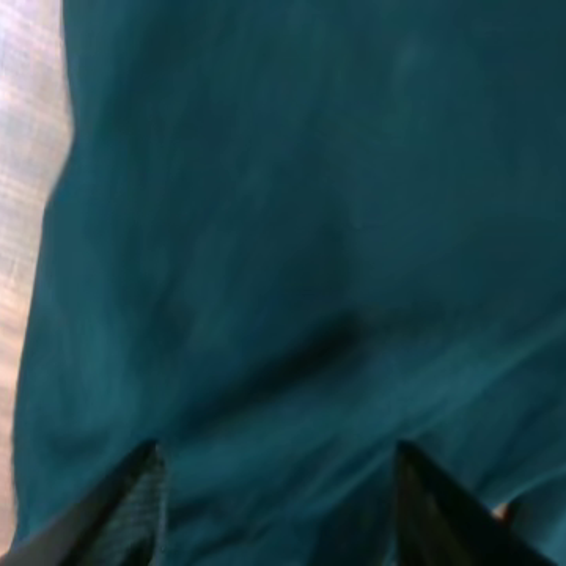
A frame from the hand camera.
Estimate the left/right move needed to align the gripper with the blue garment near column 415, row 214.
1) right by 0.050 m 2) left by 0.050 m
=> 1) right by 0.050 m
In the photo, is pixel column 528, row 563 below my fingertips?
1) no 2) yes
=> 2) yes
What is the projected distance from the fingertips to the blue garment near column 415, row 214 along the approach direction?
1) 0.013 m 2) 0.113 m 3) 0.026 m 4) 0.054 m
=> 2) 0.113 m
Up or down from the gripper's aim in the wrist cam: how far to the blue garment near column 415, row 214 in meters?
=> Up by 0.011 m
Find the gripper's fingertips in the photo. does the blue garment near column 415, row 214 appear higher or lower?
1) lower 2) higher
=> 2) higher
